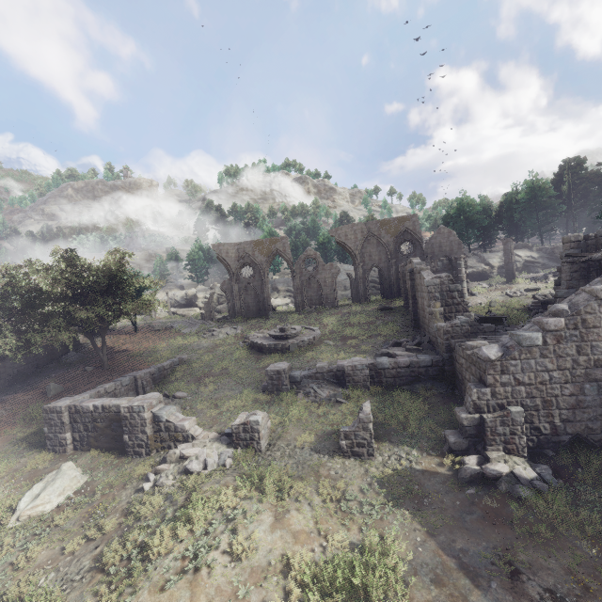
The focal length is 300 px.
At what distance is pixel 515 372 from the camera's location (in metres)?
11.0

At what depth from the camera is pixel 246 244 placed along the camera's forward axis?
38.2 m

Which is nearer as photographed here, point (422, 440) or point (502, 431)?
point (502, 431)

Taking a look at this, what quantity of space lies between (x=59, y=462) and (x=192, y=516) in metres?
9.87

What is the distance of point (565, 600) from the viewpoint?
683 cm

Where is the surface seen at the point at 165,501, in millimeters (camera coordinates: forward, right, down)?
(10477, -4731, 6990)

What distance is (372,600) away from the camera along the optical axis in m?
7.09

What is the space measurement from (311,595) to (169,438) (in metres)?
9.24

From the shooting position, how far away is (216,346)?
28000 mm

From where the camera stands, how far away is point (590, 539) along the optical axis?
8.02m

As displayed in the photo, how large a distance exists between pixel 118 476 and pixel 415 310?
72.2 feet

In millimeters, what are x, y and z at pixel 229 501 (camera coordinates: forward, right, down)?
(9414, -2251, 6281)

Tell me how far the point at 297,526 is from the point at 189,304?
53017mm

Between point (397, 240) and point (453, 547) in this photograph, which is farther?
point (397, 240)

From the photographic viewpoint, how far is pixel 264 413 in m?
13.5

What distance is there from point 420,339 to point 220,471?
16.1 metres

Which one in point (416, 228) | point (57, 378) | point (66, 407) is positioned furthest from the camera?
point (416, 228)

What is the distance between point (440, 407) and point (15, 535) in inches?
666

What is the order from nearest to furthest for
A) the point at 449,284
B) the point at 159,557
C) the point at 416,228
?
1. the point at 159,557
2. the point at 449,284
3. the point at 416,228

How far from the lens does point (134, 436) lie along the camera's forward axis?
13.9 meters

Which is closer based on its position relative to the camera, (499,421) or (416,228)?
(499,421)

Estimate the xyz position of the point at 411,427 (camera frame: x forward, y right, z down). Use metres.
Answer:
(13.06, 4.80, 5.49)

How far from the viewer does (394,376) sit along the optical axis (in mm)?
16672
